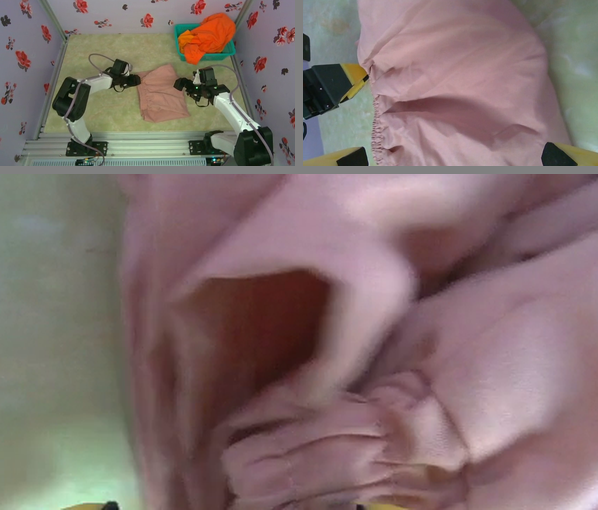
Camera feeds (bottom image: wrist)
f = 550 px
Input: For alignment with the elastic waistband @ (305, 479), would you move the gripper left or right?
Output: right
